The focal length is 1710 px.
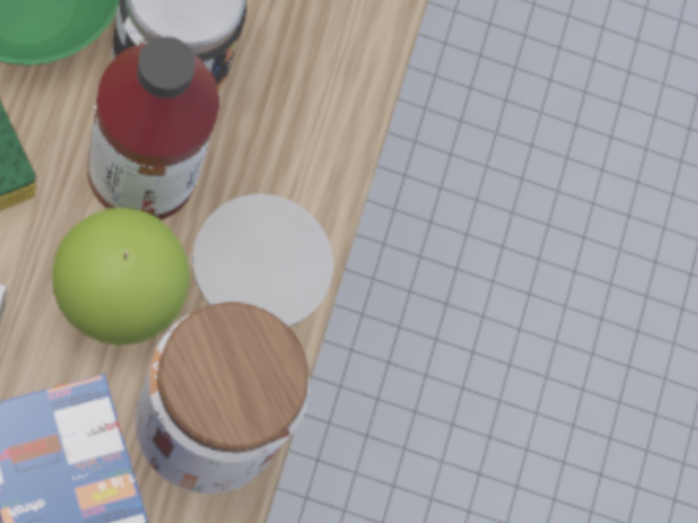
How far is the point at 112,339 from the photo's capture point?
0.973m

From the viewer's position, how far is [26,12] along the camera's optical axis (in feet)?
3.490

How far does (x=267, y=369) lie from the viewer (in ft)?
2.941

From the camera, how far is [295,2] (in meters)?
1.106

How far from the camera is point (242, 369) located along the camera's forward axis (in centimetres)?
89.4

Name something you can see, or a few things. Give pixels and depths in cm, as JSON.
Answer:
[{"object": "bottle", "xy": [151, 128], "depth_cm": 92.2}, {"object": "coaster", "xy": [263, 257], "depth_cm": 104.7}]

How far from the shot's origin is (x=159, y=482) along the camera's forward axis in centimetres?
99.7

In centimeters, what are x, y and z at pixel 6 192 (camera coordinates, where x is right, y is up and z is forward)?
(-20.2, 4.1, 99.9)

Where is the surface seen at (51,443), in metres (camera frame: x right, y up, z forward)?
(-0.142, -0.087, 0.806)

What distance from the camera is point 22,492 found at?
0.796 metres

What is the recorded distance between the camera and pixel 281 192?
1066 mm
